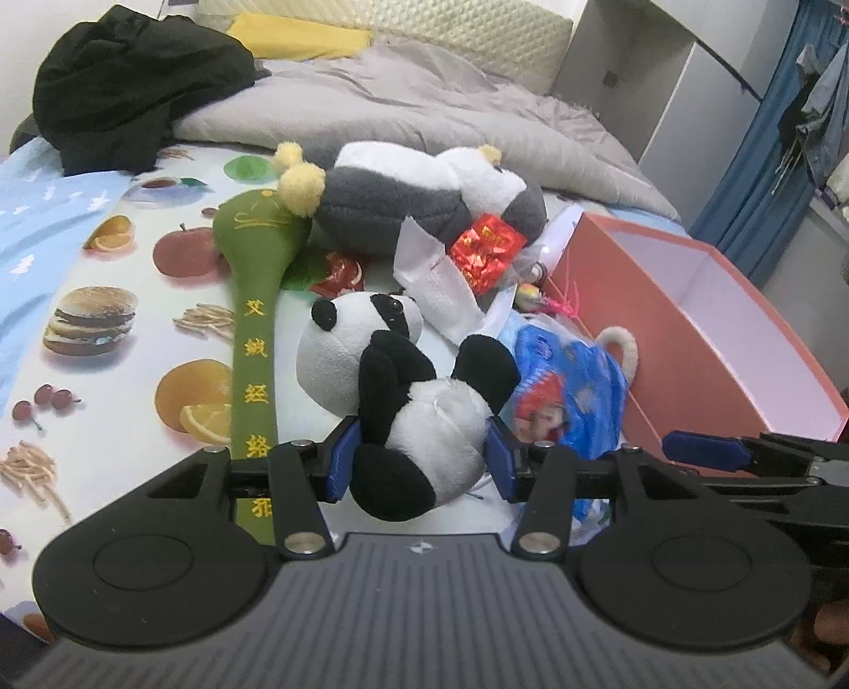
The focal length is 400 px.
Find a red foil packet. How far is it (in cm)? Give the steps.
Location: (486, 248)
Edges: (460, 234), (506, 271)
Apparent size = √((506 - 460)² + (271 - 234)²) = 59 px
True size ≈ 5.8 cm
Distance from the camera = focal length × true size / apparent size = 400 × 5.8 / 59 = 39.3 cm
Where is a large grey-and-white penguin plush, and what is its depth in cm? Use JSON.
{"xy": [424, 195], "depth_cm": 35.8}
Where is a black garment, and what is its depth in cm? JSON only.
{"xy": [132, 79], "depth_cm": 38.6}
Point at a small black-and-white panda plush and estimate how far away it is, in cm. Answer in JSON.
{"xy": [403, 392], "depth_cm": 15.2}
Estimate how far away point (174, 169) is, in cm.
44.4
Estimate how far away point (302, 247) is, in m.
0.367
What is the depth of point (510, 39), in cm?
151.4
